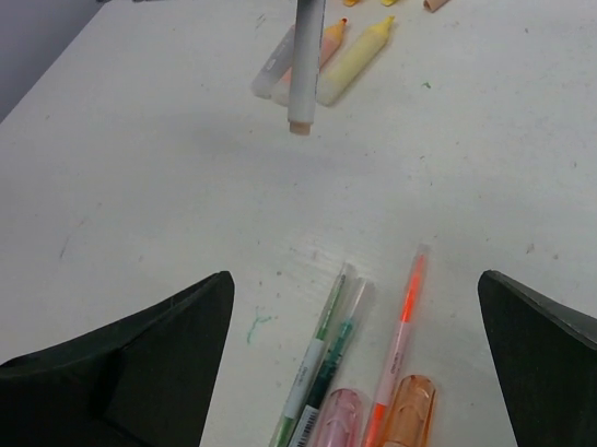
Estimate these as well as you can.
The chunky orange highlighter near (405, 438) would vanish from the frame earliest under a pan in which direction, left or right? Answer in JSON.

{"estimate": "left"}

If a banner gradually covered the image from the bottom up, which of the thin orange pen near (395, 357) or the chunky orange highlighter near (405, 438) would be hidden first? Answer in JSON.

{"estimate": "the chunky orange highlighter"}

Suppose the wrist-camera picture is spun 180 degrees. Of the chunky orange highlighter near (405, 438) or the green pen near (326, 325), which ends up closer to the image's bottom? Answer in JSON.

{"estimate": "the green pen"}

